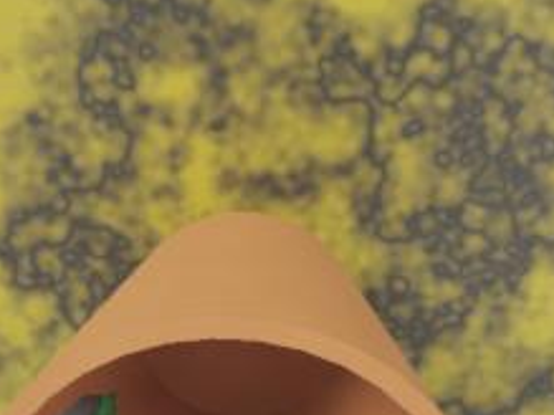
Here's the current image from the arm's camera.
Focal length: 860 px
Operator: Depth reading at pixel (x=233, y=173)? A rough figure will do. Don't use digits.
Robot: Seven inches
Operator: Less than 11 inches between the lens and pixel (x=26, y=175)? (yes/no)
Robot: Yes
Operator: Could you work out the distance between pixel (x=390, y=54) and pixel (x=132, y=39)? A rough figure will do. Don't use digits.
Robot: Two inches
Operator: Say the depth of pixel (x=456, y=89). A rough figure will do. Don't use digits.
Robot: Seven inches
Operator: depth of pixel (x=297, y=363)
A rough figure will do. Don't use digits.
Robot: Seven inches
